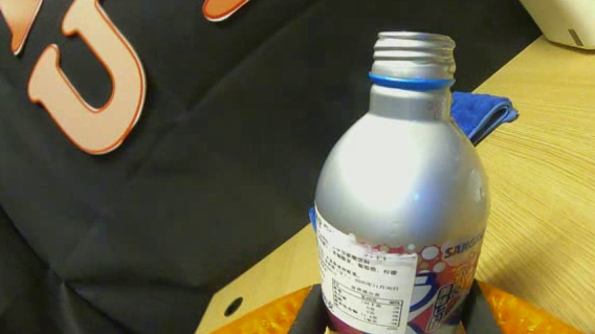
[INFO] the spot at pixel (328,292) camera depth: 12 centimeters
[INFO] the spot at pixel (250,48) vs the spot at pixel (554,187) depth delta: 31 centimeters
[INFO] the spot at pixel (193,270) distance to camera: 68 centimeters
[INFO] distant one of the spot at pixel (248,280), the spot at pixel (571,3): the spot at pixel (248,280)
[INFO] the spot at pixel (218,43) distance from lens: 52 centimeters
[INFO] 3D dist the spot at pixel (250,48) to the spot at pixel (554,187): 49 centimeters
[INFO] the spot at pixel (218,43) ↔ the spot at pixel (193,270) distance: 52 centimeters
